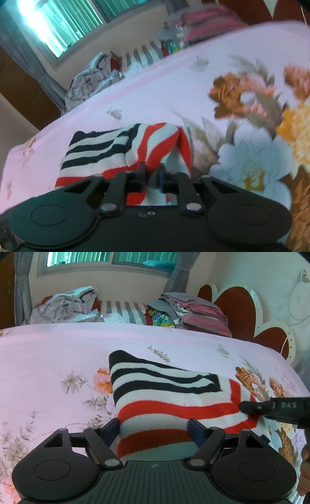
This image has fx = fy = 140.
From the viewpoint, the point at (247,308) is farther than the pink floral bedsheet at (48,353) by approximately 70 centimetres.
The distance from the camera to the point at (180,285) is 141 centimetres.
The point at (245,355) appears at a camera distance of 46 centimetres.
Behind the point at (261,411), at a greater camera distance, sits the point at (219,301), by 103 centimetres.
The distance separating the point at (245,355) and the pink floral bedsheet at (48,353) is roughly 61 centimetres.
